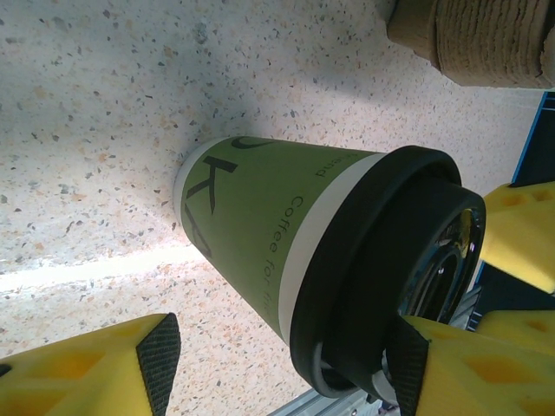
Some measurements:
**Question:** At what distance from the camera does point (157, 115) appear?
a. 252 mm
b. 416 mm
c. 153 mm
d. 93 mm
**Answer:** c. 153 mm

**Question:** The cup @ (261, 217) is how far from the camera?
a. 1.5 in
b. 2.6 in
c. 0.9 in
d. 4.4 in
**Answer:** d. 4.4 in

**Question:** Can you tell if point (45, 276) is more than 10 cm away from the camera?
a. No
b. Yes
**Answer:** b. Yes

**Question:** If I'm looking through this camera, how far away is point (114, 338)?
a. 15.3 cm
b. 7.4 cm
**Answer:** b. 7.4 cm

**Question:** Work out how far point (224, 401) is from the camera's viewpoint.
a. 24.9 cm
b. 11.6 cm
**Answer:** a. 24.9 cm

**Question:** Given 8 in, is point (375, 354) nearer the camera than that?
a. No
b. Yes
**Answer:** b. Yes

